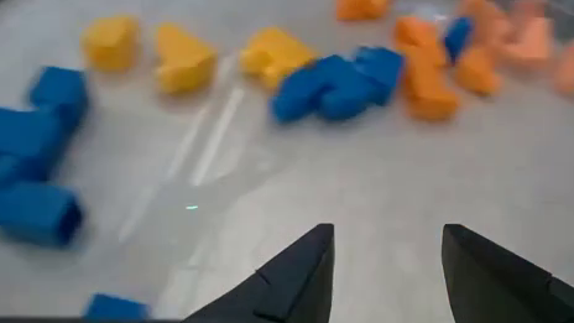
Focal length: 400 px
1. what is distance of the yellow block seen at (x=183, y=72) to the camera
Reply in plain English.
It's roughly 36.9 centimetres from the lens.
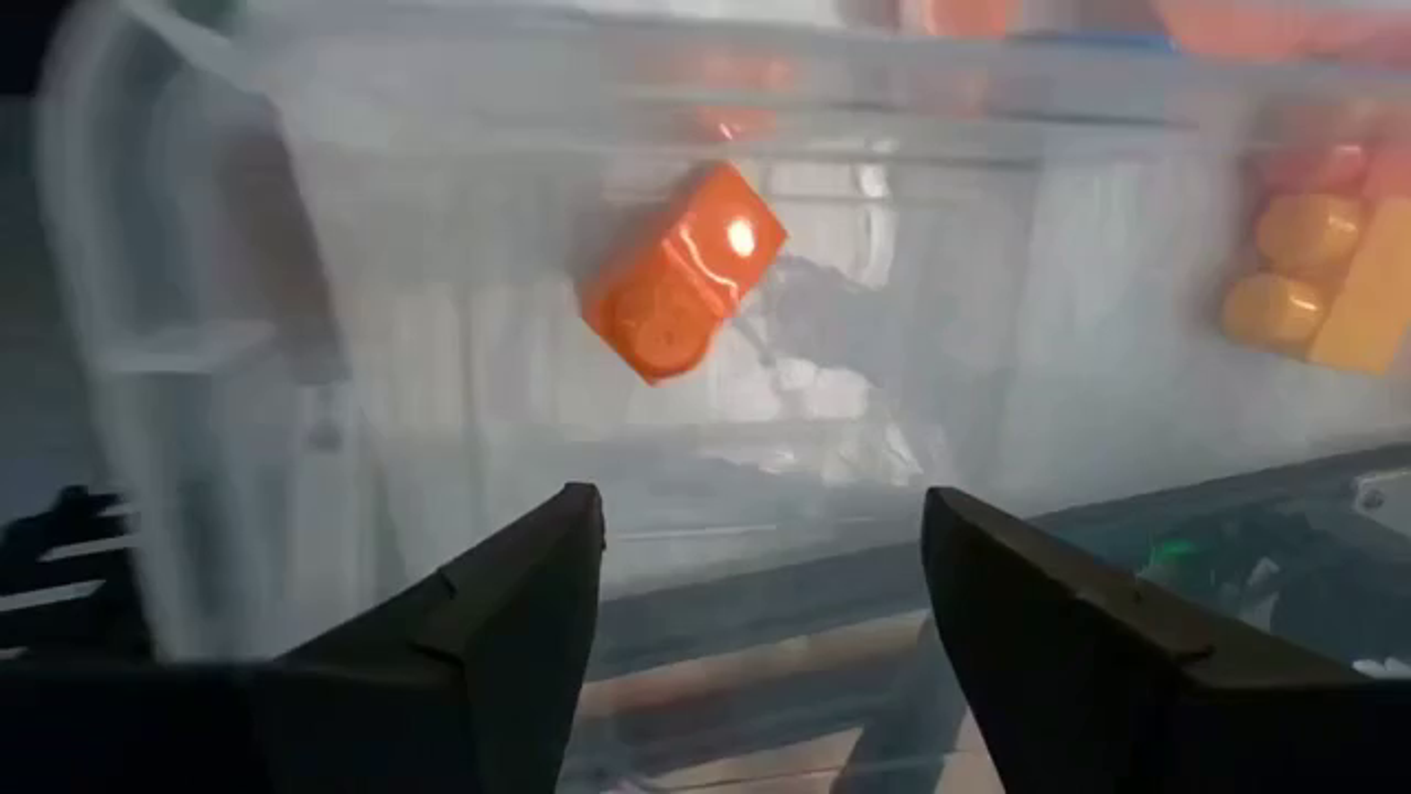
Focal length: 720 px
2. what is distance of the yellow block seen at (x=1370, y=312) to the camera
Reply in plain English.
It's roughly 27.0 centimetres from the lens.
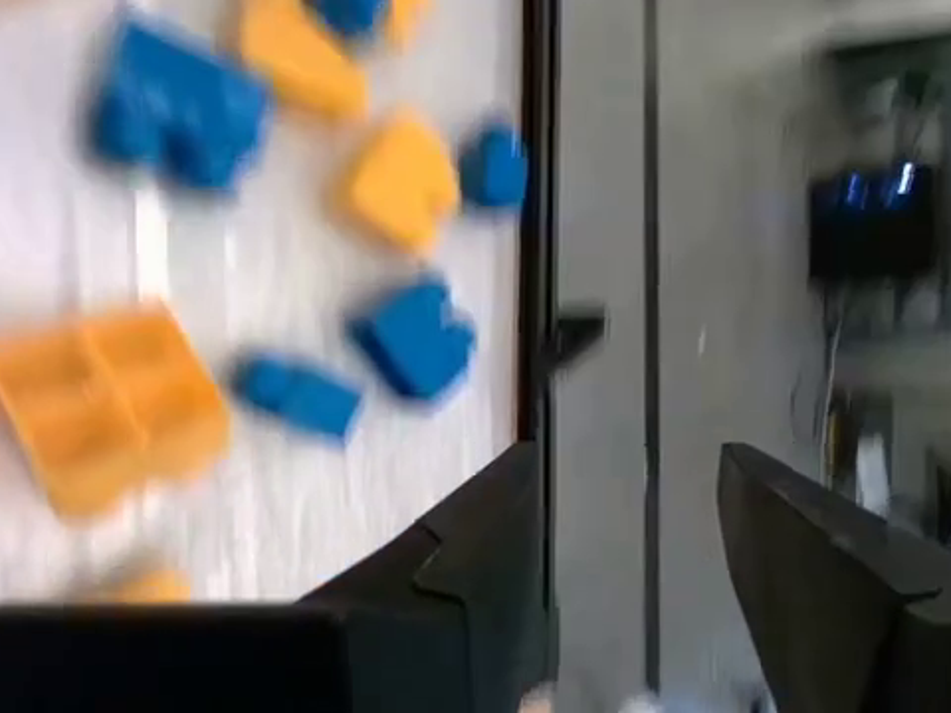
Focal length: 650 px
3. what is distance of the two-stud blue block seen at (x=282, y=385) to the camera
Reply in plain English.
It's roughly 31.4 centimetres from the lens.
